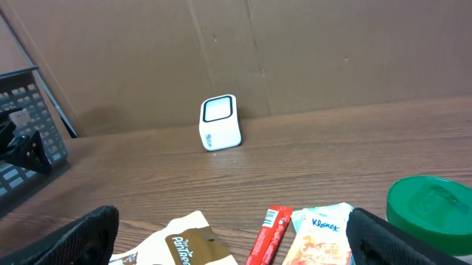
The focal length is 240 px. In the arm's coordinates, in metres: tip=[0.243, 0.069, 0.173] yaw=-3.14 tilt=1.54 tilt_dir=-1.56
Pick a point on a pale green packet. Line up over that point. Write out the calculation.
Pale green packet: pixel (340, 210)
Where the gripper would land: below the image
Error right in the image ≈ 0.082 m
Error up in the image ≈ 0.128 m
Image right, in the arm's axes = (cos(yaw), sin(yaw)) = (cos(-3.14), sin(-3.14)) = (-1.000, -0.002)
Image up, in the arm's axes = (-sin(yaw), cos(yaw)) = (0.002, -1.000)
Move = error right * image right + error up * image up = 0.082 * (-1.000, -0.002) + 0.128 * (0.002, -1.000) = (-0.082, -0.128) m
Target = tip + move = (0.243, 0.069) + (-0.082, -0.128) = (0.161, -0.059) m
Distance to move = sqrt((-0.082)^2 + (-0.128)^2) = 0.152 m
Lined up to begin with (within 0.02 m)? 0.152 >= 0.02, so no
